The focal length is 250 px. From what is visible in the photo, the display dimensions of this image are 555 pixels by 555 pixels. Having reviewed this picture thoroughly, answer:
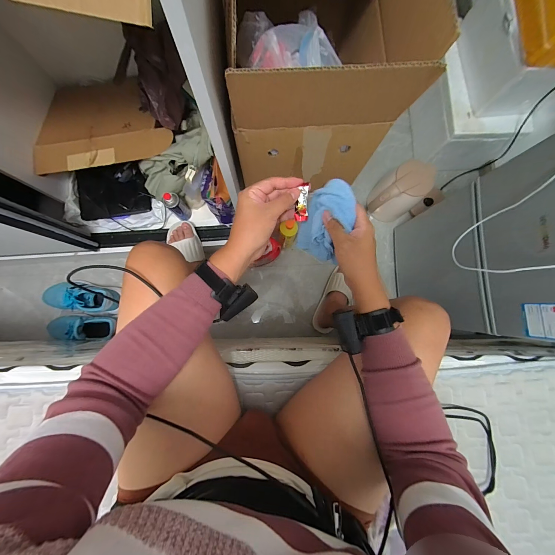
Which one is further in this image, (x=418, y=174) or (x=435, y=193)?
(x=435, y=193)

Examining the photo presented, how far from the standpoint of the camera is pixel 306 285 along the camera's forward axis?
1.030m

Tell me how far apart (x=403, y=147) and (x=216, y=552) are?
1372mm

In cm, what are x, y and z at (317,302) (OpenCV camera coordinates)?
(16.2, 10.2, 102.1)

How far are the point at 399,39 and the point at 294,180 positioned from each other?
25.1cm

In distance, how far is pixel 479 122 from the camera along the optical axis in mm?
886

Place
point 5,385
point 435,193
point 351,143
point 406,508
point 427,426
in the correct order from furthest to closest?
point 435,193 → point 5,385 → point 351,143 → point 427,426 → point 406,508

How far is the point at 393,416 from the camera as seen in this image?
364 mm

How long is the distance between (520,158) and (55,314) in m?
1.521

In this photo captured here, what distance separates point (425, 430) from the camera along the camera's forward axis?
0.346 meters

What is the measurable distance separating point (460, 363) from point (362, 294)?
0.343 m

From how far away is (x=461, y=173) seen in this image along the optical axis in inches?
43.16

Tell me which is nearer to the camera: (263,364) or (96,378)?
(96,378)

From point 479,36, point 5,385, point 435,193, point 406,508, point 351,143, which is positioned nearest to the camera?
point 406,508

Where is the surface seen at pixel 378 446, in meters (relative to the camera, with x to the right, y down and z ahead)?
(0.149, 0.249, 0.376)

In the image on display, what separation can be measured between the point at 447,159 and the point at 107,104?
52.20 inches

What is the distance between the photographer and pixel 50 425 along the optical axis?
26.8 cm

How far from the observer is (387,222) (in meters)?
1.075

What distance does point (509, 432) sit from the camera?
0.525m

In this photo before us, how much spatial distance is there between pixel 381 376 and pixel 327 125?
39.1cm

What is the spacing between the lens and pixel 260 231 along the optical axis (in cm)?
38.6

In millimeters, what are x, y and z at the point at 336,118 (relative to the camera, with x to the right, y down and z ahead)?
(86, -233, 373)

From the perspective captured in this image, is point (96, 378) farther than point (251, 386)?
No
